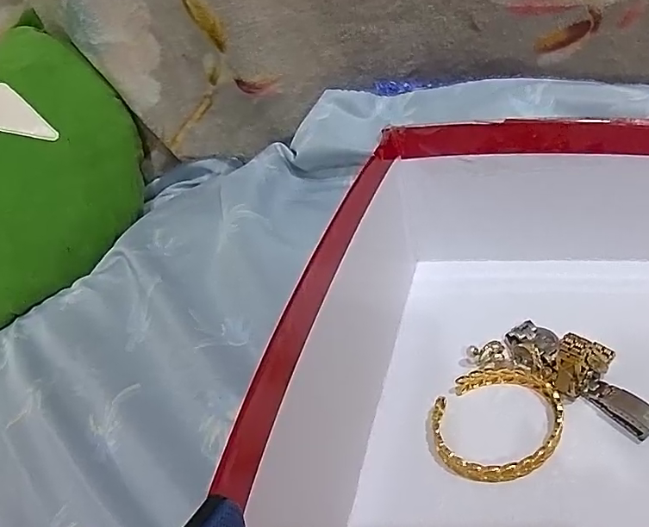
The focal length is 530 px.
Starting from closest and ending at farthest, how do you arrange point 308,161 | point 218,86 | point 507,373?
1. point 507,373
2. point 308,161
3. point 218,86

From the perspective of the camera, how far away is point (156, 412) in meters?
0.28

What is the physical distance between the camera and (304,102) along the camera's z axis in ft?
1.47

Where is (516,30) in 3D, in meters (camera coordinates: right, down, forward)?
(0.133, -0.181, 0.356)

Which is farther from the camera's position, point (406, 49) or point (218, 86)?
point (218, 86)

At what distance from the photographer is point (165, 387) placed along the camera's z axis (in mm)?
292

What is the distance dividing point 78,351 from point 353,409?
0.769ft

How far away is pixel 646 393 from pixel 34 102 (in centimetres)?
53.1

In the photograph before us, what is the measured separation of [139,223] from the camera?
46.3cm

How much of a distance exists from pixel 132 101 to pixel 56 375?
274 mm

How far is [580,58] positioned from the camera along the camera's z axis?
0.35 m

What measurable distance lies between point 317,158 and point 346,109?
0.04 metres

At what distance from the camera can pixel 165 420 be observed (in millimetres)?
271

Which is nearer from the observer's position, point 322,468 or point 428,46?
point 322,468

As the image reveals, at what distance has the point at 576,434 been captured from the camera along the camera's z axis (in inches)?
7.74

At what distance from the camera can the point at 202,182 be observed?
48.5 centimetres

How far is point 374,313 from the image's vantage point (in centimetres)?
24.8

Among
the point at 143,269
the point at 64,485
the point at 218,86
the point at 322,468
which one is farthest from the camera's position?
the point at 218,86

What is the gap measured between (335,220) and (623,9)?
0.925 ft

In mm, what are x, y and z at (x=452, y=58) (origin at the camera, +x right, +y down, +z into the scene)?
(93, -165, 393)

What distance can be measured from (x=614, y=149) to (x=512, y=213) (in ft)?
0.23

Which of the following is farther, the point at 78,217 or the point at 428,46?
the point at 78,217

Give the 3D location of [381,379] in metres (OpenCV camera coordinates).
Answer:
(0.027, 0.055, 0.249)
